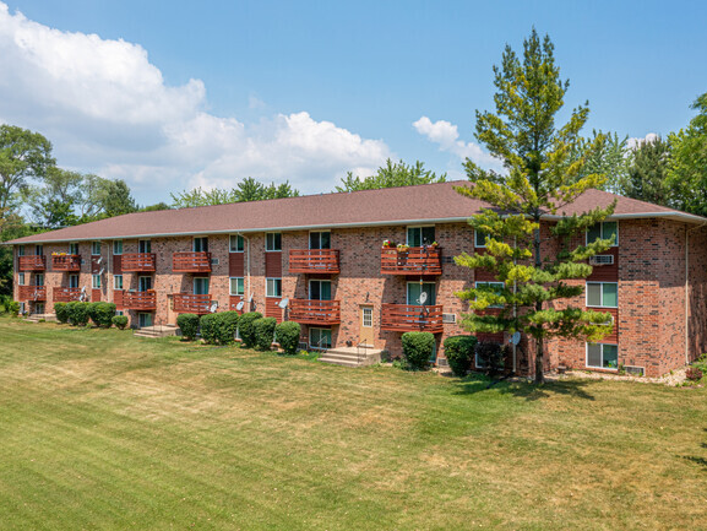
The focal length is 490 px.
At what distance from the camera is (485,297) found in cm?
1638

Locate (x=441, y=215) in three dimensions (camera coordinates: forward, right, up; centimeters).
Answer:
(2133, 387, 220)

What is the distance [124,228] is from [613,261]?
33.8 meters

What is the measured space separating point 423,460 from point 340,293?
13594mm

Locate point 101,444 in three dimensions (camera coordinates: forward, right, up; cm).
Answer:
(1361, -690, -490)

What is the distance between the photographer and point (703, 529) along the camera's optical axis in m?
8.47

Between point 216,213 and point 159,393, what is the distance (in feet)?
61.5

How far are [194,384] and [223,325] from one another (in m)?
8.39

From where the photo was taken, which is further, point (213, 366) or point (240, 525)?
point (213, 366)

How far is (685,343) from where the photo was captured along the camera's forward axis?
21298 millimetres

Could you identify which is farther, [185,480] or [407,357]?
[407,357]

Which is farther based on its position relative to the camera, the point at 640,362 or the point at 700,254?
the point at 700,254

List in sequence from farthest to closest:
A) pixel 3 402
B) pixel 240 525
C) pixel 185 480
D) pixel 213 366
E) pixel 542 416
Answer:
pixel 213 366 → pixel 3 402 → pixel 542 416 → pixel 185 480 → pixel 240 525

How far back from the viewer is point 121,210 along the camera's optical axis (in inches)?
2740

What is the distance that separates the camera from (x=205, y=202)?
77.9 m

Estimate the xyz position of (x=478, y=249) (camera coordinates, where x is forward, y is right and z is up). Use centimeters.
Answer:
(2042, 526, 67)

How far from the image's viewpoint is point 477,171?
58.2 feet

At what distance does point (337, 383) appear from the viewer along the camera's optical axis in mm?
19292

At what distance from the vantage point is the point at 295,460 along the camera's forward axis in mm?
12069

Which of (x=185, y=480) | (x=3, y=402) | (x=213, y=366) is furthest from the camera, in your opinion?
(x=213, y=366)

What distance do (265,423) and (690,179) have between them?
25791 millimetres

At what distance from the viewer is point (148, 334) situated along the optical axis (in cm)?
3183

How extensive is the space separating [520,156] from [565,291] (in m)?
5.03
